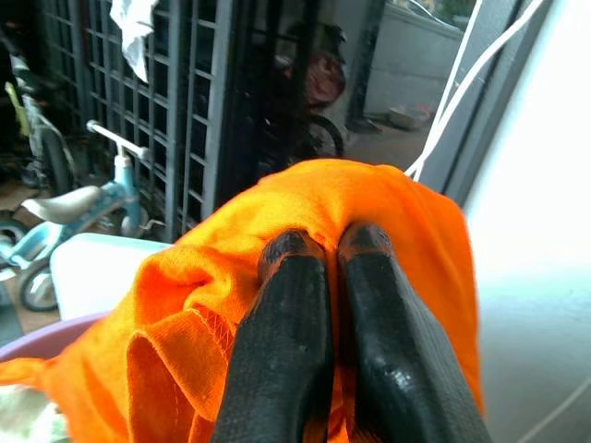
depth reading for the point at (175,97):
44.2 inches
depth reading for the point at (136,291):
4.1 inches
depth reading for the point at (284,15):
40.4 inches
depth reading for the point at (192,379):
3.1 inches
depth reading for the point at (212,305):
3.4 inches
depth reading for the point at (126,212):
51.2 inches
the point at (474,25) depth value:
21.3 inches
